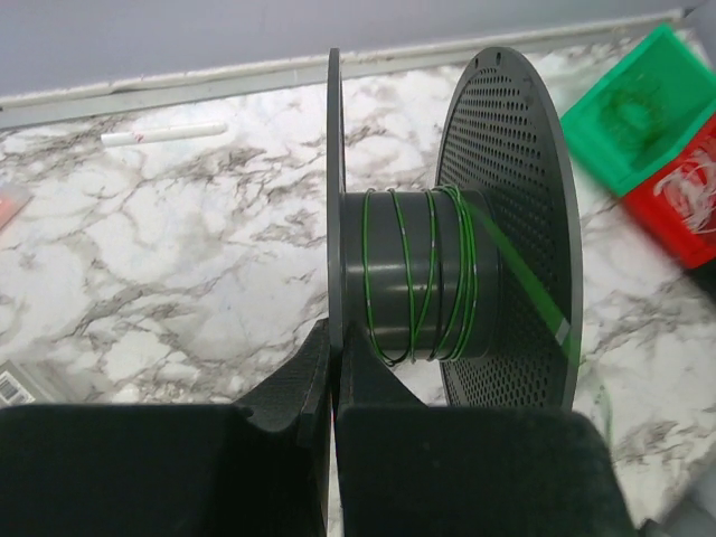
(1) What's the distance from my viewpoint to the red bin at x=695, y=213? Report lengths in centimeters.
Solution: roughly 56.6 centimeters
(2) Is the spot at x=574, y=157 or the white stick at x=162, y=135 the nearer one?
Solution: the white stick at x=162, y=135
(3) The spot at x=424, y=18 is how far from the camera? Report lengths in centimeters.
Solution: roughly 52.1 centimeters
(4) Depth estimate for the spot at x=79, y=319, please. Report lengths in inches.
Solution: roughly 16.1 inches
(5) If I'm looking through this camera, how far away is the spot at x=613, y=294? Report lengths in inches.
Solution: roughly 20.7 inches
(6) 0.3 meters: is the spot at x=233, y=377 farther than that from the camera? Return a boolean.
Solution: true
